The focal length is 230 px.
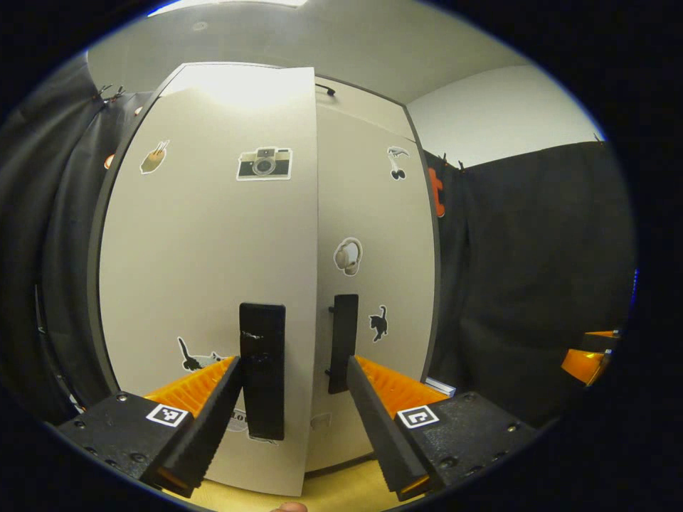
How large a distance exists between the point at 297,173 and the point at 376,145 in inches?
9.56

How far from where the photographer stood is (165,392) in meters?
0.064

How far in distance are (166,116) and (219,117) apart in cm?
7.6

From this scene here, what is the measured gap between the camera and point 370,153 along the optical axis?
331 millimetres

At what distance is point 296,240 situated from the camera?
15.7cm

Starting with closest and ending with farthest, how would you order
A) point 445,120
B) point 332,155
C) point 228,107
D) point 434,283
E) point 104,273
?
point 104,273 < point 228,107 < point 332,155 < point 434,283 < point 445,120

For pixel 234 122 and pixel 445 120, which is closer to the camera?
pixel 234 122

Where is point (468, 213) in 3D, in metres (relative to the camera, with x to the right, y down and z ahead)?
(0.586, -0.213, 0.904)

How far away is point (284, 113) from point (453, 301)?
0.868 metres

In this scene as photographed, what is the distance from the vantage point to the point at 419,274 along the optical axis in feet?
1.149

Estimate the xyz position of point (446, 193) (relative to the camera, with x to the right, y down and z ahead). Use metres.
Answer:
(0.488, -0.317, 0.922)

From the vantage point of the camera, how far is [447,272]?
0.818 m

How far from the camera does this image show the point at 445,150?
1.319 meters

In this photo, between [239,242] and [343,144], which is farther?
[343,144]

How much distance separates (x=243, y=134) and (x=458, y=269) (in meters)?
0.877

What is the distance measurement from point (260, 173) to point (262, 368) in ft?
0.530

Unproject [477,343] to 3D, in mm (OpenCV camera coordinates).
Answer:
(525, 356, 681)

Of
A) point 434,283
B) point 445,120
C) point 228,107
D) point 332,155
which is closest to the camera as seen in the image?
point 228,107

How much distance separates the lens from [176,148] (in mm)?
149

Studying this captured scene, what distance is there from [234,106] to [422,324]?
425 millimetres

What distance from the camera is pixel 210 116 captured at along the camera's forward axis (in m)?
0.160

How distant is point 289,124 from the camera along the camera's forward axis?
0.172m
